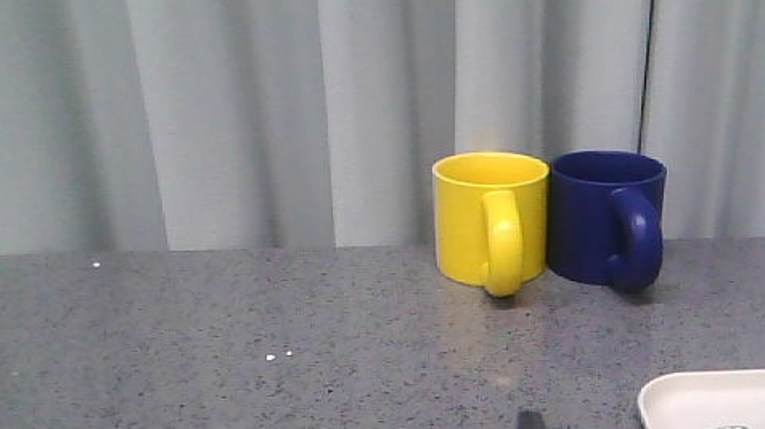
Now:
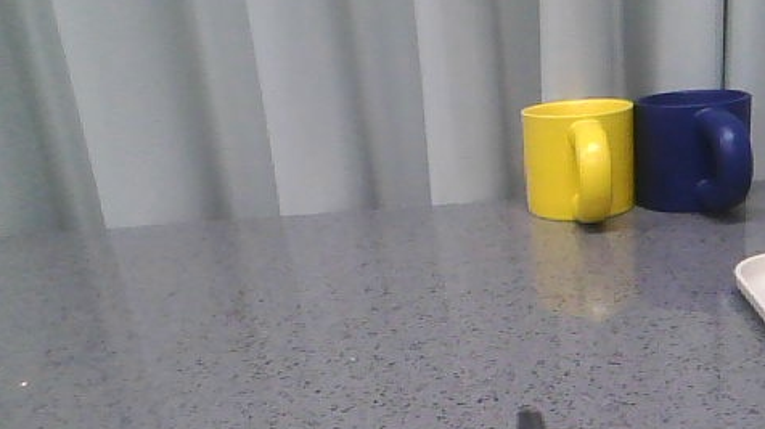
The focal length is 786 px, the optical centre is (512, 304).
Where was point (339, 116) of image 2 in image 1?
[236, 148]
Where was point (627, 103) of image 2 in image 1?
[543, 167]
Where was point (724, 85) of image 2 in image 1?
[640, 145]
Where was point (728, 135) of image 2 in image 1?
[640, 221]
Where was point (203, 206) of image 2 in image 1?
[81, 231]
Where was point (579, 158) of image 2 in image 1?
[490, 232]
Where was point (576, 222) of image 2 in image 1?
[485, 291]
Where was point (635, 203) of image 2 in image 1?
[546, 266]
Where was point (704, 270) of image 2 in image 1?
[609, 378]
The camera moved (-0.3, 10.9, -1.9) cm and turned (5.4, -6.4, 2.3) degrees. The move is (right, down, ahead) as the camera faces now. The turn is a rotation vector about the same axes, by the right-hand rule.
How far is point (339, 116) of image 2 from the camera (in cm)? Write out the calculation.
Same point in image 1: (236, 148)
Lens distortion: small
With the camera's turn undone = (236, 148) rotated by (-5.4, 6.4, -2.3) degrees = (330, 237)
Disparity in y = 237 - 116 = 121 px
Pixels from centre = 237 - 304 = -67 px
Depth = (focal length * move down - pixels from centre * move ahead) / disparity = (786 * 10.9 - (-67) * (-1.9)) / 121 = (8567.4 - 127.3) / 121 = 8440.1 / 121 = 69.8 cm
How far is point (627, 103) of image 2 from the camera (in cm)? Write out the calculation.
Same point in image 1: (543, 167)
Lens distortion: small
With the camera's turn undone = (543, 167) rotated by (-5.4, 6.4, -2.3) degrees = (627, 238)
Disparity in y = 238 - 103 = 135 px
Pixels from centre = 238 - 304 = -66 px
Depth = (focal length * move down - pixels from centre * move ahead) / disparity = (786 * 10.9 - (-66) * (-1.9)) / 135 = (8567.4 - 125.4) / 135 = 8442 / 135 = 62.5 cm
